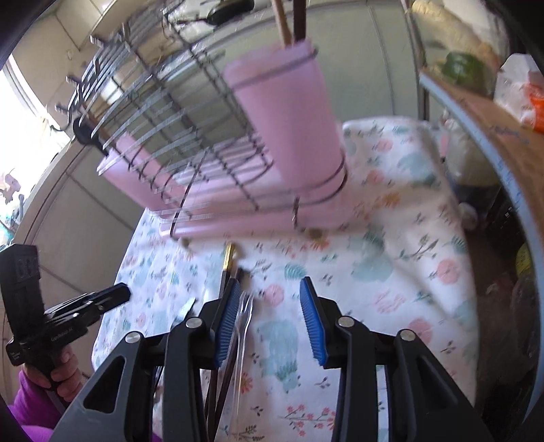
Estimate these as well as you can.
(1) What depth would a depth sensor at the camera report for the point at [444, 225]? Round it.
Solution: 0.14 meters
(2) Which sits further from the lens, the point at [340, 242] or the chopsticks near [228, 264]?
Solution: the chopsticks near [228, 264]
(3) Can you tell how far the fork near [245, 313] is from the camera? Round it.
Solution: 0.19 meters
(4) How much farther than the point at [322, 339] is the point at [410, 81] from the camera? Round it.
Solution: 0.54 meters
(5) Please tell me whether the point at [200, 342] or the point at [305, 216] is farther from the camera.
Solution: the point at [305, 216]
